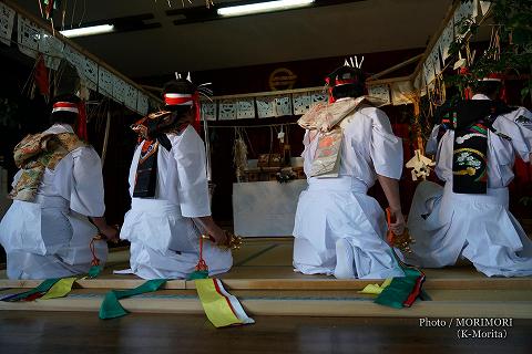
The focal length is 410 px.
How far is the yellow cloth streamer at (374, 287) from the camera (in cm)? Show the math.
Edge pixels: (359, 291), (390, 282)
Actual size ≈ 15.1 cm
Size in pixels = √((390 − 359)² + (291 − 282)²) = 32 px
Distance from the camera = focal length × actual size / size in pixels = 410 × 15.1 / 32 = 193.5 cm
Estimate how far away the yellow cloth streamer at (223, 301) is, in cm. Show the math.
Edge pixels: (194, 279), (253, 322)
Actual size ≈ 33.7 cm
Size in pixels = √((253 − 194)² + (322 − 279)²) = 73 px
Distance from the camera = focal length × actual size / size in pixels = 410 × 33.7 / 73 = 189.3 cm
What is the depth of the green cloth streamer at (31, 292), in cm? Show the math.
Edge pixels: (1, 301), (60, 278)
Actual size ≈ 35.6 cm
Size in pixels = √((60 − 1)² + (301 − 278)²) = 63 px
Distance from the camera = focal length × actual size / size in pixels = 410 × 35.6 / 63 = 231.7 cm
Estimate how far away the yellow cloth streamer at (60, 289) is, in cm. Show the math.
Edge pixels: (40, 298), (76, 278)
Actual size ≈ 23.2 cm
Size in pixels = √((76 − 40)² + (298 − 278)²) = 41 px
Distance from the camera = focal length × actual size / size in pixels = 410 × 23.2 / 41 = 232.0 cm
